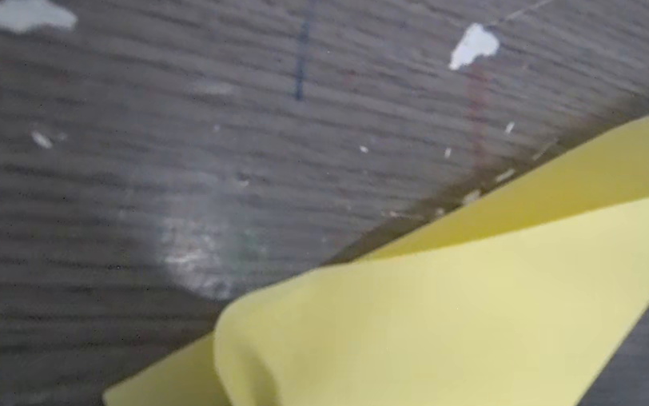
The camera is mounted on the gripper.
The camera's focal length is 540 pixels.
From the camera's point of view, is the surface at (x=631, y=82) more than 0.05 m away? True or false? True.
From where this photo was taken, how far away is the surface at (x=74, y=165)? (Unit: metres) ~0.066 m.
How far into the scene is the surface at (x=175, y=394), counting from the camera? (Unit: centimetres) ~8.8 cm.
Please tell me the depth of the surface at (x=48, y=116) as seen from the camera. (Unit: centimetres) ~6.2 cm.
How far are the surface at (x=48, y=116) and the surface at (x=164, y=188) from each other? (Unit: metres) ~0.019 m.
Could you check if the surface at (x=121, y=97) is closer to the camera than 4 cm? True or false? False.
